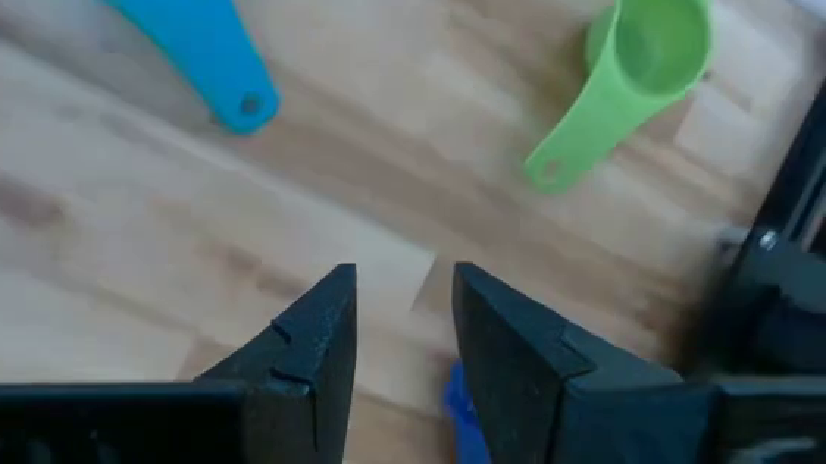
Where does the green plastic measuring cup @ x=647, y=44 sit laterally compared with the fingertips? Reply in plain English. Answer: Taken left-right from the claw, the green plastic measuring cup @ x=647, y=44 is located 158 mm to the right.
Question for the scene: gripper goes 80 mm ahead in its facing direction — is the green plastic measuring cup @ x=647, y=44 still beyond it? Yes or no? Answer: yes
